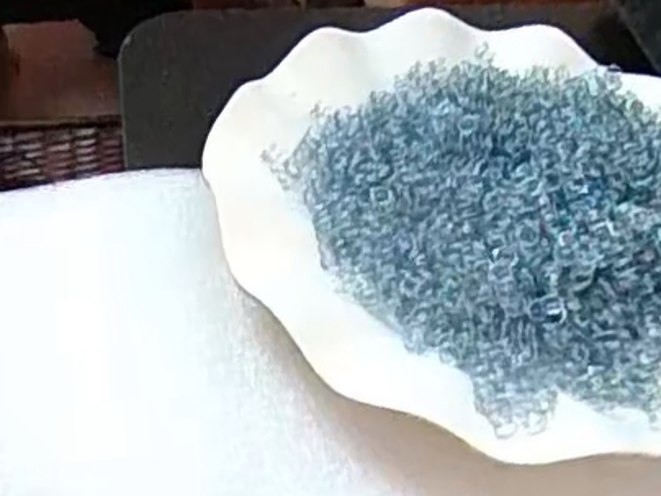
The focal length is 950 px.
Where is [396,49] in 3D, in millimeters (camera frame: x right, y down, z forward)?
(26, -78, 370)

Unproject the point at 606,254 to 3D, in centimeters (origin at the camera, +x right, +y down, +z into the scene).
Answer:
(8.3, 0.1, 30.2)

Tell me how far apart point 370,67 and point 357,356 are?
131 millimetres

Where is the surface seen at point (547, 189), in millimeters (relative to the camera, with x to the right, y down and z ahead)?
(71, -20, 322)

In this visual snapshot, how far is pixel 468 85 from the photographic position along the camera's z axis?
0.35m

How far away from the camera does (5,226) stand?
0.33m

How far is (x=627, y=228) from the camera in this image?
30.8cm

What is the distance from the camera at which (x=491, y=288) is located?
0.974 feet

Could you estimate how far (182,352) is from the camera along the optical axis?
295 mm

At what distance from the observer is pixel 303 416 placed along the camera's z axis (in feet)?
0.94

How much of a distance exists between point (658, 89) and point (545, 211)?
8.8cm

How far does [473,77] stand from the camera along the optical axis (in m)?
0.36

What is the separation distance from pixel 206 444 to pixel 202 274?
0.181 ft

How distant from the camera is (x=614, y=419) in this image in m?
0.28

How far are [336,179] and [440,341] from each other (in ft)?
0.22

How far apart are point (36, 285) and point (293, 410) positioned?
0.10 meters

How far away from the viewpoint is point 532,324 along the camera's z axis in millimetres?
293

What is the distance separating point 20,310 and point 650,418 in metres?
0.19
